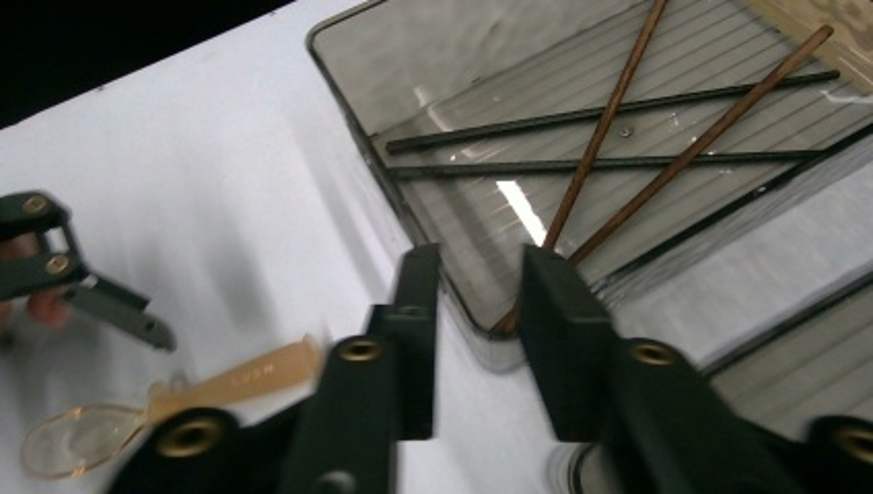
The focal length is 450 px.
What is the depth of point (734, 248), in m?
0.20
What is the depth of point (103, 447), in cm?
20.5
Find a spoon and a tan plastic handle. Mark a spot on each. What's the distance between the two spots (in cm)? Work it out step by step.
Spoon: at (85, 435), depth ~ 20.9 cm
Tan plastic handle: at (283, 367), depth ~ 19.4 cm
Difference in the image plane ~ 10.5 cm
Depth difference = 20.9 - 19.4 = 1.5 cm
Total distance = sqrt(difference in the image plane**2 + depth difference**2) = sqrt(10.5**2 + 1.5**2) = 10.6 cm
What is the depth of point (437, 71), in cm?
24.4
